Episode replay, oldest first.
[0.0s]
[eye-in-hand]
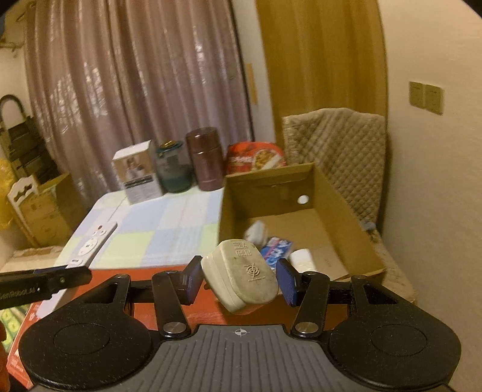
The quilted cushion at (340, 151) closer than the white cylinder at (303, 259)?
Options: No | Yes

No

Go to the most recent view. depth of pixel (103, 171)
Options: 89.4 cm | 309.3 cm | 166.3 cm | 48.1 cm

166.3 cm

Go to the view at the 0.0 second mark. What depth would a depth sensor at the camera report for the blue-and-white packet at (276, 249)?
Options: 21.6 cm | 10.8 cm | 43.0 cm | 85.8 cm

43.0 cm

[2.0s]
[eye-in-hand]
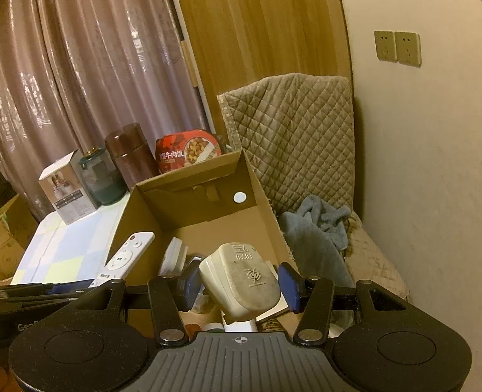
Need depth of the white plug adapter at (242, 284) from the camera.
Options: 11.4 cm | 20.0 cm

11.4 cm

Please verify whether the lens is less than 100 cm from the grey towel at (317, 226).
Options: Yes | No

Yes

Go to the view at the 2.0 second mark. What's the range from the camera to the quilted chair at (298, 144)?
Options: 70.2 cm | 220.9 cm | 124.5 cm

70.2 cm

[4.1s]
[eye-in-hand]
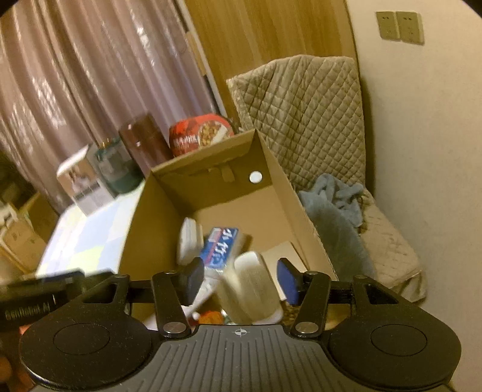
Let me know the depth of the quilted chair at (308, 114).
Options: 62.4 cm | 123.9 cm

62.4 cm

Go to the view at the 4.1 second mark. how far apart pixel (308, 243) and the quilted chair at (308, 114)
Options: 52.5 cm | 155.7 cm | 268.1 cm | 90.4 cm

52.5 cm

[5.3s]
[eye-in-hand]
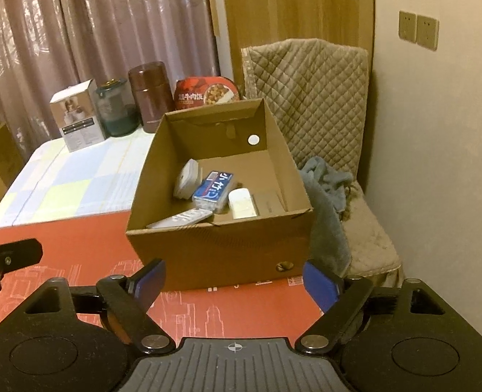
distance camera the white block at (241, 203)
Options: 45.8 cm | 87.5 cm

45.8 cm

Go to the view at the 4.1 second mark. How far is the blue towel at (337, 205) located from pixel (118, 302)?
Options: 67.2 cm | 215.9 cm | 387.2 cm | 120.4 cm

67.2 cm

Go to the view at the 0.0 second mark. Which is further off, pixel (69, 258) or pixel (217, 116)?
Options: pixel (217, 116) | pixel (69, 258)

pixel (217, 116)

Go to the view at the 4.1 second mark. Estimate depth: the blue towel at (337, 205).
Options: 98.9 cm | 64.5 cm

64.5 cm

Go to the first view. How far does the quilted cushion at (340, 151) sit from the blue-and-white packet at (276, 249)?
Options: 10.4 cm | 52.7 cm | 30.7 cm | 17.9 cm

52.7 cm

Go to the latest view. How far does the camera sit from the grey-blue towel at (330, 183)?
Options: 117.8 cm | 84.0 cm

84.0 cm

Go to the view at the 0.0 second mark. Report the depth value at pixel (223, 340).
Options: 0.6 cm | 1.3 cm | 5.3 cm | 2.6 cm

5.3 cm

